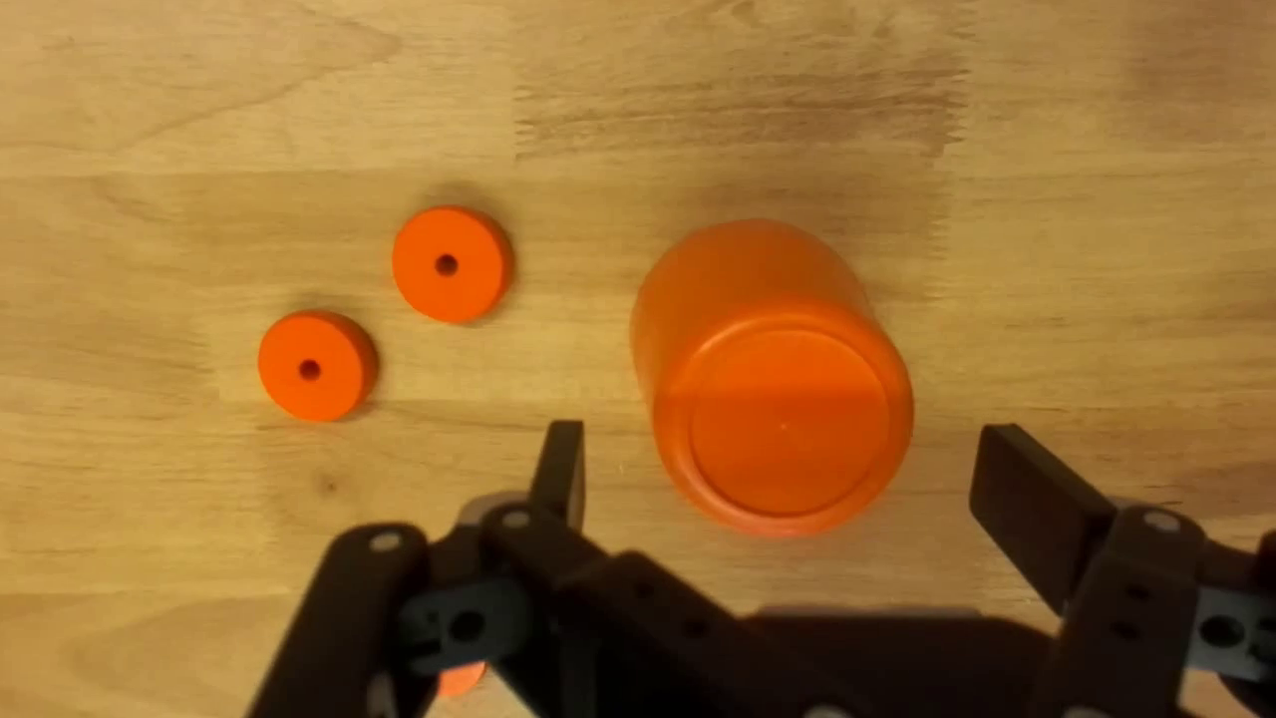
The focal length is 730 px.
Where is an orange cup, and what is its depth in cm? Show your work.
Pixel: (773, 375)
Endpoints: (656, 438), (873, 319)
Span in the image = √((873 - 656)² + (438 - 319)²) = 247 px
Actual span ≈ 5.3 cm
Distance from the camera = focal length · actual span / span in the image = 730 · 5.3 / 247 = 15.7 cm
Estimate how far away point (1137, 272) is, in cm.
22.9
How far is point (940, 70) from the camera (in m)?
0.216
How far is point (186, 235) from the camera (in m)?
0.239
